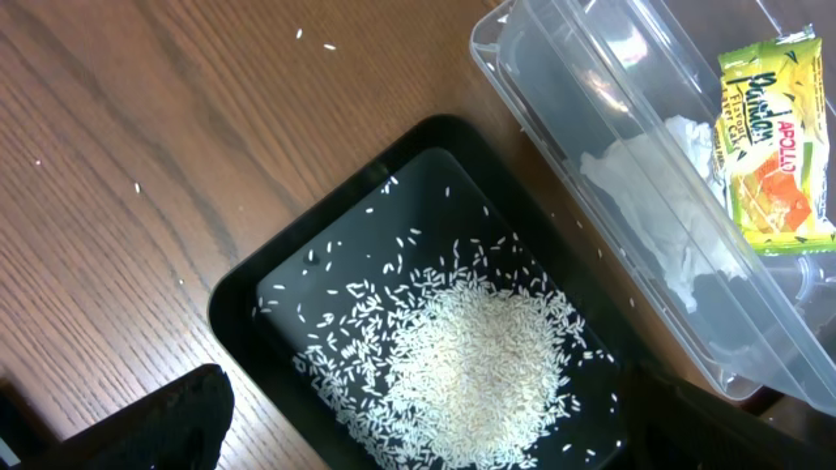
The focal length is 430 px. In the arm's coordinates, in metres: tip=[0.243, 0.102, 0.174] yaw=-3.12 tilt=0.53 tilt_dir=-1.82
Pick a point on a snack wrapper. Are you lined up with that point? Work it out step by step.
Snack wrapper: at (771, 128)
Going straight down, the gripper lands at: (374, 301)
Error right in the picture ≈ 0.233 m
Error up in the picture ≈ 0.109 m
Picture right, in the arm's axes = (cos(yaw), sin(yaw)) = (cos(-3.12), sin(-3.12)) = (-1.000, -0.022)
Picture up, in the arm's axes = (-sin(yaw), cos(yaw)) = (0.022, -1.000)
Move = error right * picture right + error up * picture up = 0.233 * (-1.000, -0.022) + 0.109 * (0.022, -1.000) = (-0.231, -0.114) m
Goal = tip + move = (0.243, 0.102) + (-0.231, -0.114) = (0.012, -0.012) m
Distance to move = sqrt((-0.231)^2 + (-0.114)^2) = 0.258 m
Lined up (within 0.02 m)? 0.258 >= 0.02, so no
